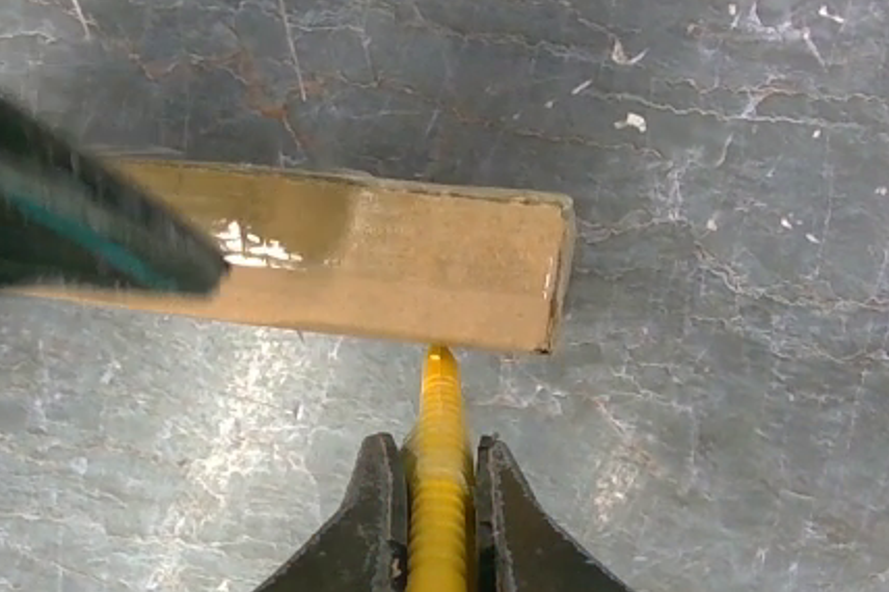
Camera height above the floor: 29.9 centimetres
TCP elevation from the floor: 15.2 centimetres
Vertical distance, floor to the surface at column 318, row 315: 13.1 centimetres
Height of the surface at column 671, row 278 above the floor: 0.0 centimetres
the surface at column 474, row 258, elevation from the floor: 13.6 centimetres
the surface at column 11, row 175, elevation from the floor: 20.2 centimetres
